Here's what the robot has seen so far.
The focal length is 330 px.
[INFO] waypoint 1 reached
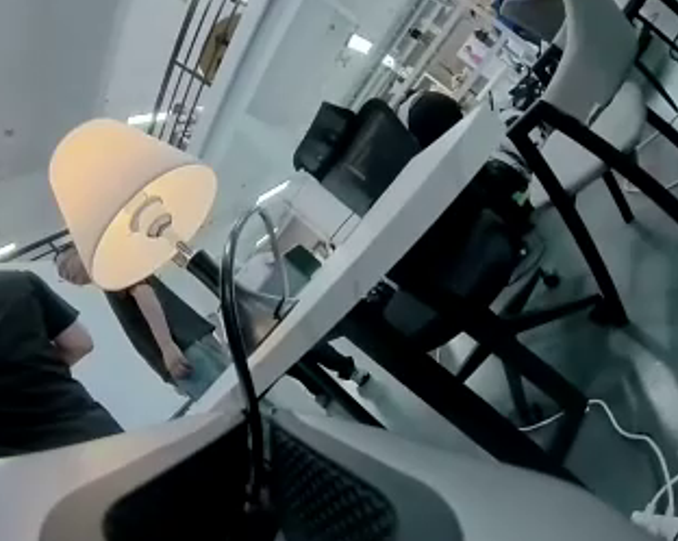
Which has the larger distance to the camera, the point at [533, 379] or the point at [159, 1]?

the point at [159, 1]

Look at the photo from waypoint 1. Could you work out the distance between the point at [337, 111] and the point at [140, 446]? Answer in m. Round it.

about 1.3 m

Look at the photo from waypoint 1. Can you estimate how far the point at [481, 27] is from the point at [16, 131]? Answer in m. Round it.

about 5.9 m

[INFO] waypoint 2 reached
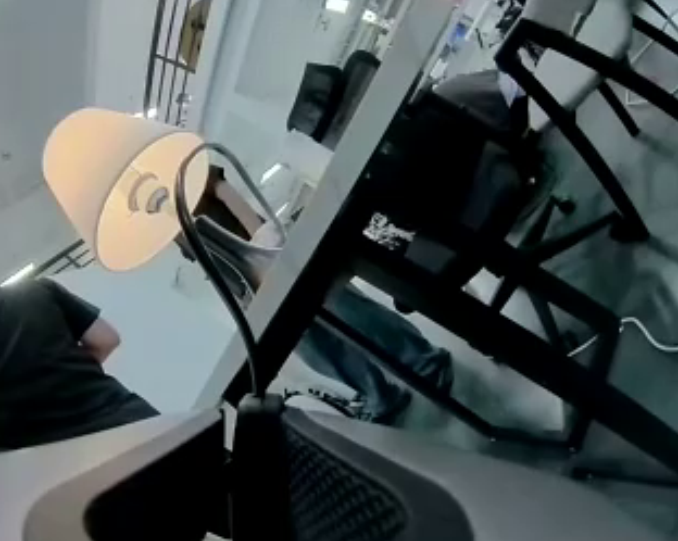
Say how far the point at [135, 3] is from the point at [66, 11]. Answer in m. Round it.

about 0.9 m

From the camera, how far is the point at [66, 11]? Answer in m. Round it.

about 2.4 m

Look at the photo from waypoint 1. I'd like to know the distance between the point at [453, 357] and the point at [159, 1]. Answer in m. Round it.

about 5.3 m

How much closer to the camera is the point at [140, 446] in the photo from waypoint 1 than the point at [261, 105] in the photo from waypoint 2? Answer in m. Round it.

3.1 m

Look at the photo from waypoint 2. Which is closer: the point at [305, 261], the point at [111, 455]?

the point at [111, 455]

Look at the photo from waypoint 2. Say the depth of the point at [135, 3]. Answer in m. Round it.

about 3.0 m

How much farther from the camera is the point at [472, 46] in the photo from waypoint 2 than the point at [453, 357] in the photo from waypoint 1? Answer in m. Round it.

1.1 m

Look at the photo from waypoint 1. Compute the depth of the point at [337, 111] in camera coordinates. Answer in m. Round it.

about 1.2 m

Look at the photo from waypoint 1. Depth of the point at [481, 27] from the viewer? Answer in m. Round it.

about 2.4 m

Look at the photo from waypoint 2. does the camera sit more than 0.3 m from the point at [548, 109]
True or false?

true

